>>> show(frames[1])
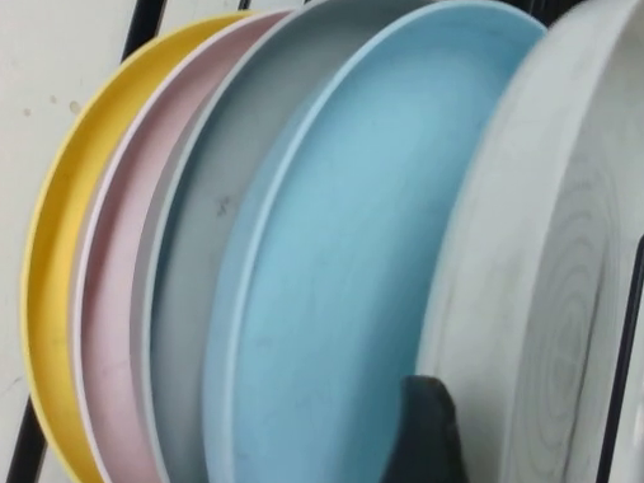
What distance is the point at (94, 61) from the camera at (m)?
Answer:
0.315
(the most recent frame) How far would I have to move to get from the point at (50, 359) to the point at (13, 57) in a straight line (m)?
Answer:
0.131
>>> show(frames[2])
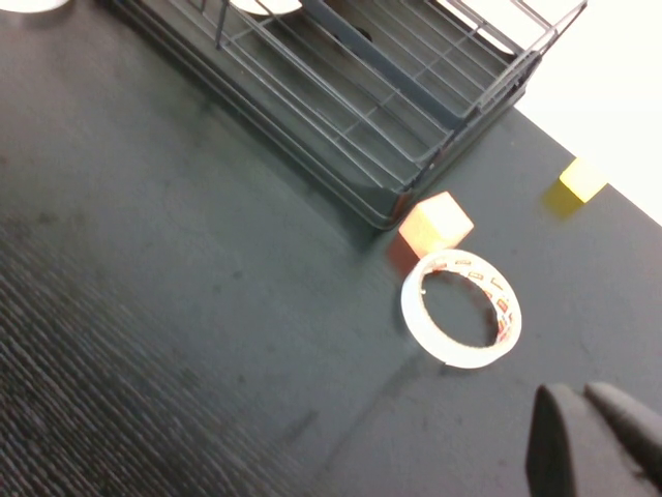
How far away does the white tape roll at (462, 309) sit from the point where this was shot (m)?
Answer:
0.507
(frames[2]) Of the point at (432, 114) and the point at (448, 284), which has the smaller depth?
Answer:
point at (432, 114)
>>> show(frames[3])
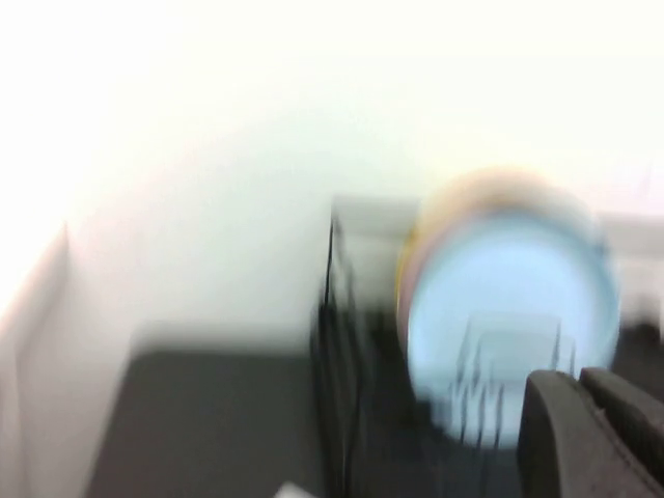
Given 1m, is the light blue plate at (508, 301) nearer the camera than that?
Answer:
Yes.
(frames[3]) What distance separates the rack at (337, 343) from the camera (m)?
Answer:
0.676
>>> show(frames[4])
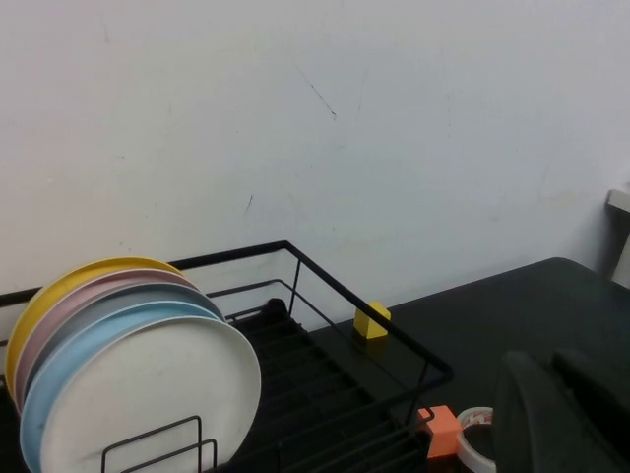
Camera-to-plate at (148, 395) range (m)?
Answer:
0.519
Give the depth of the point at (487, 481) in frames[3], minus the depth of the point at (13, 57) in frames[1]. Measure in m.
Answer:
0.245
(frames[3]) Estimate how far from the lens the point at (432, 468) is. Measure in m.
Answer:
0.541
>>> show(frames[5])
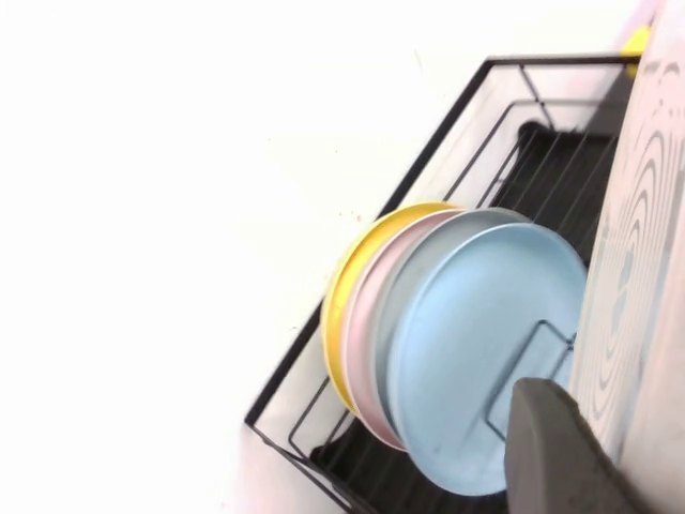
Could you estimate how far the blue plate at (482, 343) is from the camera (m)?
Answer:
0.443
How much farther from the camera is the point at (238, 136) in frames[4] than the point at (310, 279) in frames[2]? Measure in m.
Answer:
0.177
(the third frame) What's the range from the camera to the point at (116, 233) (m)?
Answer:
0.662
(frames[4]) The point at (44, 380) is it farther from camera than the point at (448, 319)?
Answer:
No.
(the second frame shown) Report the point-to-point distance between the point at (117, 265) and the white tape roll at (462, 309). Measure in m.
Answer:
0.266
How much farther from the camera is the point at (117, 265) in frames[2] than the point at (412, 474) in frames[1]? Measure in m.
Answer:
0.334
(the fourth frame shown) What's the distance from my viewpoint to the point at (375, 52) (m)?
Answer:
0.696
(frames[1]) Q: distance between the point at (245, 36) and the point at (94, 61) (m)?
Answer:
0.101
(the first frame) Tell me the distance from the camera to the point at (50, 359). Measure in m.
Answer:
0.214
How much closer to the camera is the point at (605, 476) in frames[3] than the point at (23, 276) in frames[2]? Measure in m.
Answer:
0.315
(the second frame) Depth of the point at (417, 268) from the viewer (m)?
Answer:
0.488
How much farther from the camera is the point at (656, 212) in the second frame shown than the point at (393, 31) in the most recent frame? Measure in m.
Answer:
0.125
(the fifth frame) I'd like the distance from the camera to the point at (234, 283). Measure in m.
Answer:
0.506
